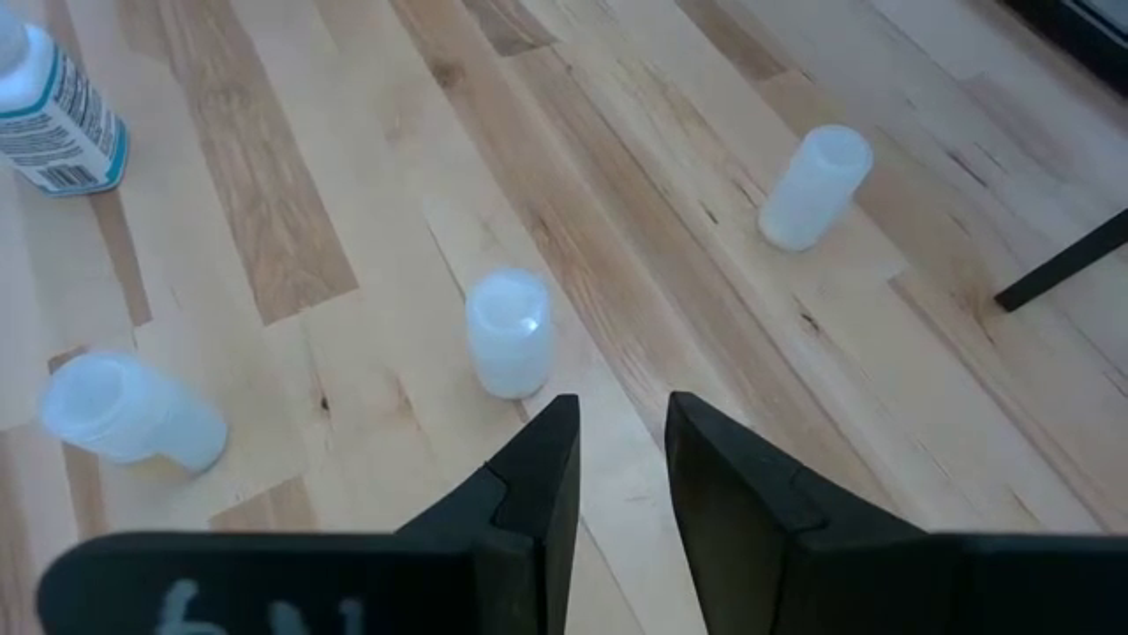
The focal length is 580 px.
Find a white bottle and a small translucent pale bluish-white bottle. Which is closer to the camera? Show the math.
White bottle: pixel (64, 140), depth ≈ 26.4 cm
Small translucent pale bluish-white bottle: pixel (506, 300), depth ≈ 21.4 cm
Depths: 21.4 < 26.4
Closer to the camera: small translucent pale bluish-white bottle
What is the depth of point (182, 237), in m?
0.288
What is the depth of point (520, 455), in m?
0.078
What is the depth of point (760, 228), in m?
0.311
